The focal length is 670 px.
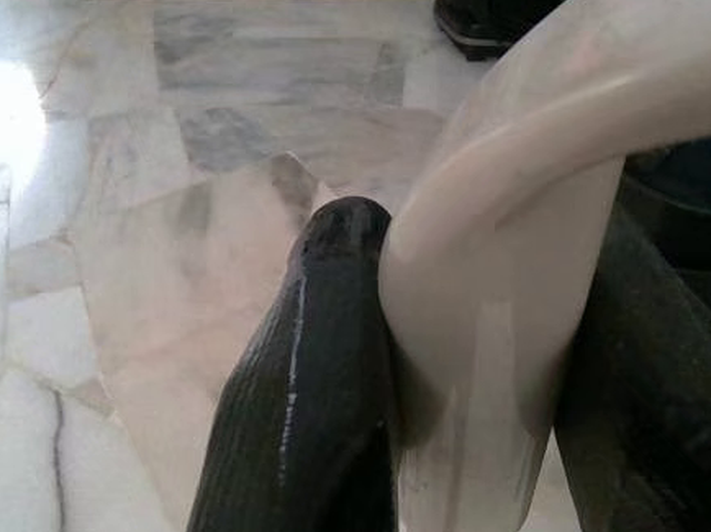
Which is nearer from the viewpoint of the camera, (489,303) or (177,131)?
(489,303)

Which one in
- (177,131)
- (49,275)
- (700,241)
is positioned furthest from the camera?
(177,131)

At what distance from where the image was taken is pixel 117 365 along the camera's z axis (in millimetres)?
917

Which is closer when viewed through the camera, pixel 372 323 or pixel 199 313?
pixel 372 323

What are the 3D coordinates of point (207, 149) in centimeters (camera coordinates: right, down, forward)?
(-27.7, -22.0, 124.6)

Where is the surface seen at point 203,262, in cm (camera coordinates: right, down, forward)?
(-23.6, -0.6, 104.7)

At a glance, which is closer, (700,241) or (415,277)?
(415,277)

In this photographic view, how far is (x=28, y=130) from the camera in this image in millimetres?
1296

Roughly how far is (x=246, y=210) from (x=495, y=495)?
106.6 cm

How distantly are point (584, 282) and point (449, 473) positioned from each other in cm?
3.6

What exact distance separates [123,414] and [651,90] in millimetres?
885

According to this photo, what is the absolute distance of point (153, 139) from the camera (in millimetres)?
1267

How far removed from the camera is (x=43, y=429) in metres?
0.857

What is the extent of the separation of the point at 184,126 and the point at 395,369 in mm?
1302

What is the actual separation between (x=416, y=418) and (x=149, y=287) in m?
0.986

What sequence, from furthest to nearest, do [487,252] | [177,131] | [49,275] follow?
1. [177,131]
2. [49,275]
3. [487,252]

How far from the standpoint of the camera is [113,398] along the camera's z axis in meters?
0.885

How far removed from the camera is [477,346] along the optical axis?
6.6 cm

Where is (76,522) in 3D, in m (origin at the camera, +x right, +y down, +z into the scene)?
(-0.315, 0.290, 0.777)

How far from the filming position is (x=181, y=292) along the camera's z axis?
1005 mm

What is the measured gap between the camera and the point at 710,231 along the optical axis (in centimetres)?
81.0

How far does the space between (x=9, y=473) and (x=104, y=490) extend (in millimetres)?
120

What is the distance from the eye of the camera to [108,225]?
1108 millimetres
